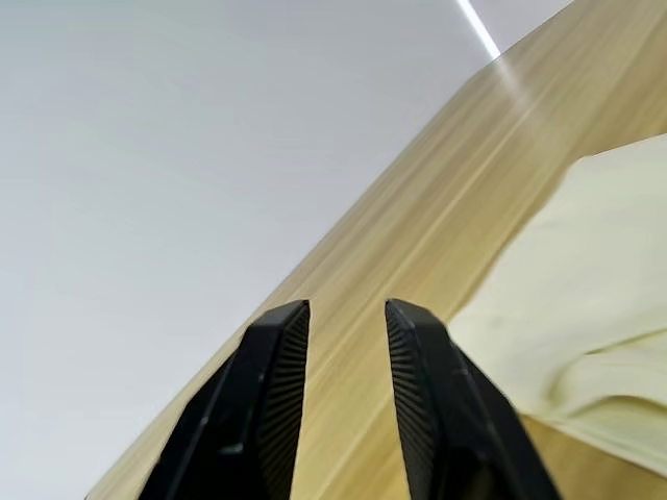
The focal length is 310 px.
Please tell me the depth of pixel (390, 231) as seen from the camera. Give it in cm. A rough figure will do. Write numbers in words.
Forty-six centimetres

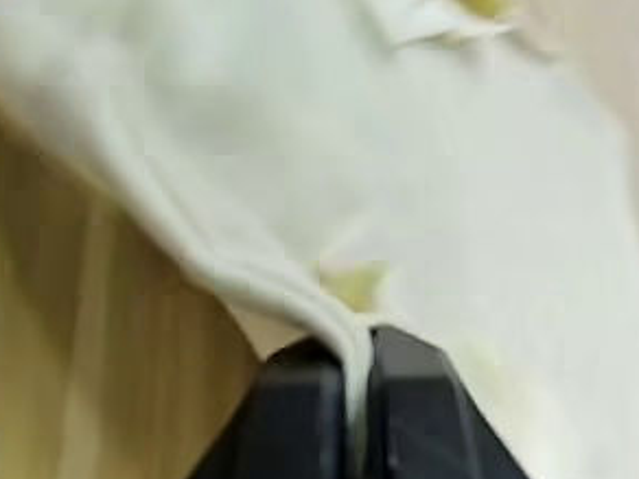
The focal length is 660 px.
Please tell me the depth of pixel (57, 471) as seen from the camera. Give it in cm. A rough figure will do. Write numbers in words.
Twelve centimetres

